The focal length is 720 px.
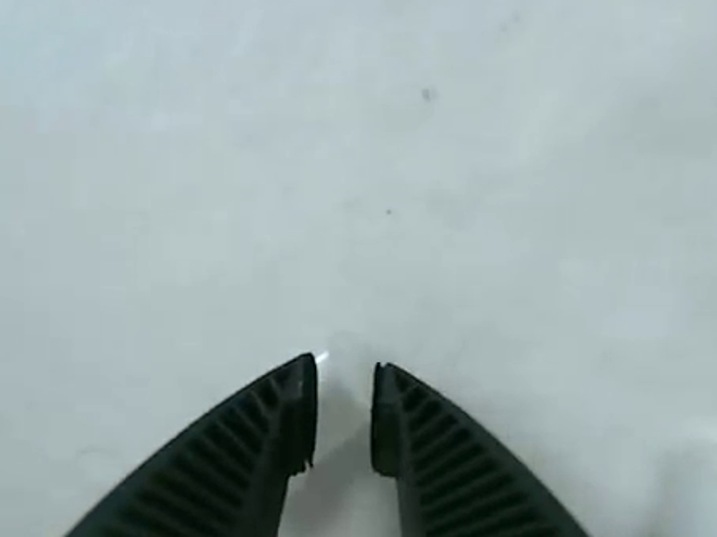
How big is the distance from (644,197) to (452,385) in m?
0.044

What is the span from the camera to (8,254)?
0.166 meters

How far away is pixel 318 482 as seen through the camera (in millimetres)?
144

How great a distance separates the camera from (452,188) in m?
0.122

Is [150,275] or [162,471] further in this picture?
[150,275]

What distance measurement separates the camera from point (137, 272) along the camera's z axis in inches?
6.00

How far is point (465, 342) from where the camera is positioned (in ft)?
0.413

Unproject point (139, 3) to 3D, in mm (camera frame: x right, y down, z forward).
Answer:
(-43, -51, 142)

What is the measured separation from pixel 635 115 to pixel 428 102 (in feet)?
0.105

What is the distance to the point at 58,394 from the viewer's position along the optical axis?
16.6cm

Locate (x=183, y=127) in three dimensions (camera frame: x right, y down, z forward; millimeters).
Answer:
(-34, -27, 142)

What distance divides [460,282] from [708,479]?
0.164 feet

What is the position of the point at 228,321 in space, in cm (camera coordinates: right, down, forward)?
(-2.6, 1.1, 14.5)

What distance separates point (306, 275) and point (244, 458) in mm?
41

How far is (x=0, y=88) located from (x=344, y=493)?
0.115 meters

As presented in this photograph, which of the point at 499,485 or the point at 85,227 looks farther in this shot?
the point at 85,227

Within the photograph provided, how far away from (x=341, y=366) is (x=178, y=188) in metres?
0.048

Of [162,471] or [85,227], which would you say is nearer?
[162,471]

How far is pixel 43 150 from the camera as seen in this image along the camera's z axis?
6.22 inches

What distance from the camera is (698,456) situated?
0.115 metres

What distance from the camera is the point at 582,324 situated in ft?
0.387
